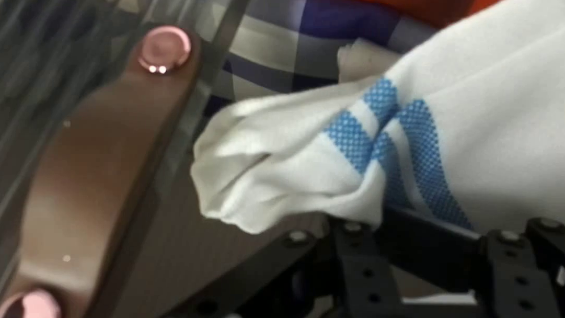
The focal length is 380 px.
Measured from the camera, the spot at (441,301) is 9.8 cm away.
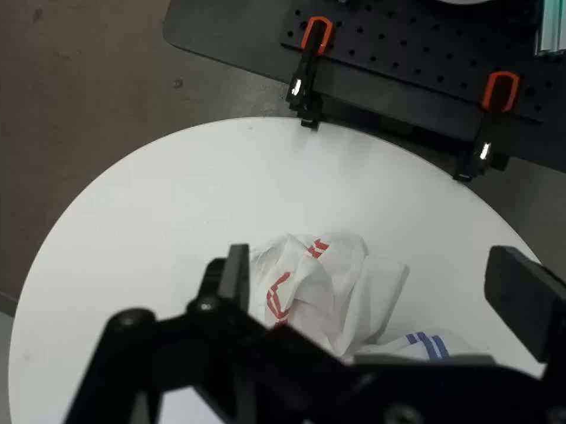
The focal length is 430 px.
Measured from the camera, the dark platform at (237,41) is 55.4 cm away.
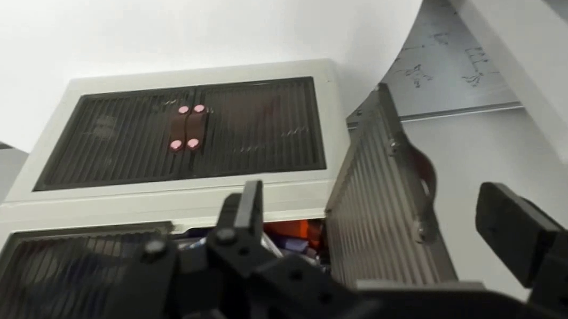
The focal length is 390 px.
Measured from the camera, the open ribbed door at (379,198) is 30.1 cm away.
